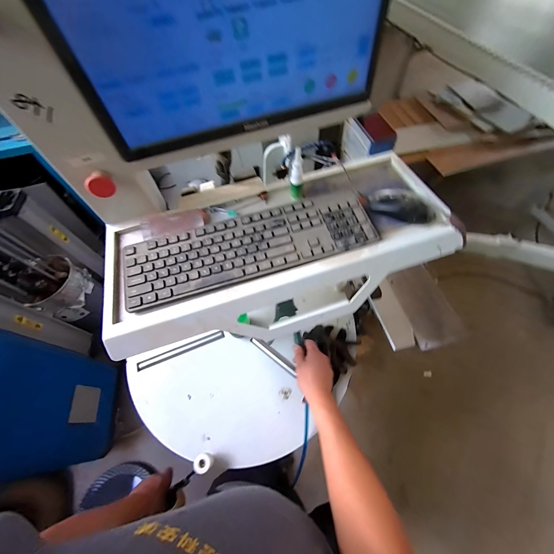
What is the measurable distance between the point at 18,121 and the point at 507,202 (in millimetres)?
2428

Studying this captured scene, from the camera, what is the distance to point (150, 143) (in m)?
0.40

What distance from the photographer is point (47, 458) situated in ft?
3.13

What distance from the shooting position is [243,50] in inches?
13.32

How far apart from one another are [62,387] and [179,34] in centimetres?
125.2

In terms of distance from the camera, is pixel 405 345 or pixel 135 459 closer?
pixel 405 345

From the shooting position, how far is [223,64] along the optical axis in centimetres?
34.0

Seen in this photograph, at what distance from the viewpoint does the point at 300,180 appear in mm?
471

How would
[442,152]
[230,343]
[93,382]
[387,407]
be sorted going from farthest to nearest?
[442,152]
[387,407]
[93,382]
[230,343]

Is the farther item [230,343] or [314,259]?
[230,343]

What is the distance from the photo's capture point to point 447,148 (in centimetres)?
200.4

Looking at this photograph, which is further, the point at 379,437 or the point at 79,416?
the point at 379,437

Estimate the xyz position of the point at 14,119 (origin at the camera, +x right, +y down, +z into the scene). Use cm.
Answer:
(-33.5, -20.0, 31.7)

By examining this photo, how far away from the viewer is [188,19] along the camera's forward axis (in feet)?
0.99

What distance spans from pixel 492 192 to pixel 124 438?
280.3 cm

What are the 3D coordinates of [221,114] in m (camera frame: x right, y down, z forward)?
(-0.088, -0.258, 0.395)

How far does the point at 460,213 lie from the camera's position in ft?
6.47

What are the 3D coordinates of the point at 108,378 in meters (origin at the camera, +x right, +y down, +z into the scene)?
(-0.857, 0.516, 1.261)

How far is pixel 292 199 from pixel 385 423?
4.300 feet

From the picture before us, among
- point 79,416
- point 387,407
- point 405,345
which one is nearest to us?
point 405,345

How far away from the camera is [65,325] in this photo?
1362mm

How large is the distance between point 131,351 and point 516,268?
226.5 centimetres

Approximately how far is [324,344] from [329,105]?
52.1 centimetres
